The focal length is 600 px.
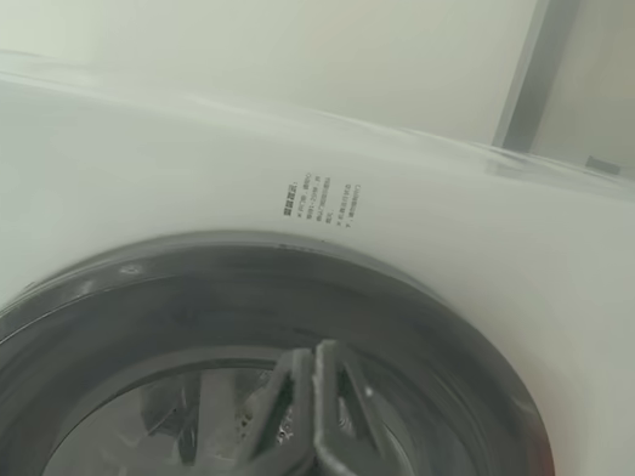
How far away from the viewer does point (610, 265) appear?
1.404 feet

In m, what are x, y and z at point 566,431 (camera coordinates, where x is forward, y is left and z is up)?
(0.470, -0.200, -0.156)

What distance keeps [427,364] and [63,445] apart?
259 millimetres

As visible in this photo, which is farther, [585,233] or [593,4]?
[593,4]

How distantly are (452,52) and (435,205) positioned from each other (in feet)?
1.955

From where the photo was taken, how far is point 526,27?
92.0cm

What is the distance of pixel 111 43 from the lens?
0.843 metres

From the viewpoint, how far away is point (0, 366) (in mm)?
356

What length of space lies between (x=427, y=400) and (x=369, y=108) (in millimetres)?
593

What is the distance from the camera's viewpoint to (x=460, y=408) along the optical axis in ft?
1.376

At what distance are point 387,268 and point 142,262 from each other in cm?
14.7

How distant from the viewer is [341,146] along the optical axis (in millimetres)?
367

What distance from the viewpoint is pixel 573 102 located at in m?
0.932

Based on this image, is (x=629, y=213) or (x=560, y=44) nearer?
(x=629, y=213)

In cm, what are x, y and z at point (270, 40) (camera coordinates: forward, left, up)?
(87.1, 6.7, 27.2)

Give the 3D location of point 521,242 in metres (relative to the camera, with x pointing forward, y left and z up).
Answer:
(0.406, -0.136, -0.003)

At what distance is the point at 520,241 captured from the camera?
0.406 metres

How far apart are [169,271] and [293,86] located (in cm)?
60.8

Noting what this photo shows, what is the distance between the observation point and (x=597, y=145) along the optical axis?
873mm

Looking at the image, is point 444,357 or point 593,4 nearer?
point 444,357

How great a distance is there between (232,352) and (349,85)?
60.7 cm
